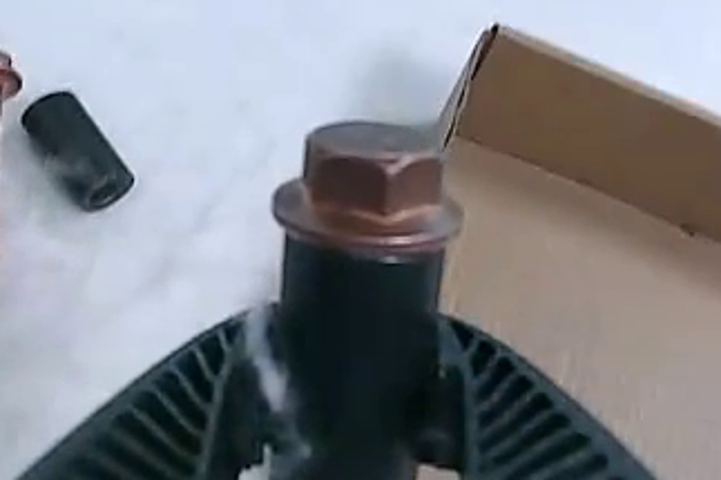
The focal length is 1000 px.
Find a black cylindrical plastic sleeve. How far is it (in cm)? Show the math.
Pixel: (79, 157)
Edges: (38, 99), (112, 202)
Span in pixels = √((112 − 38)² + (202 − 99)²) = 127 px
Physical span ≈ 4.2 cm
Distance = focal length × physical span / span in pixels = 1000 × 4.2 / 127 = 33.1 cm
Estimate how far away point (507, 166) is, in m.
0.379
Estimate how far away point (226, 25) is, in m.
0.368
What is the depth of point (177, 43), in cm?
35.6
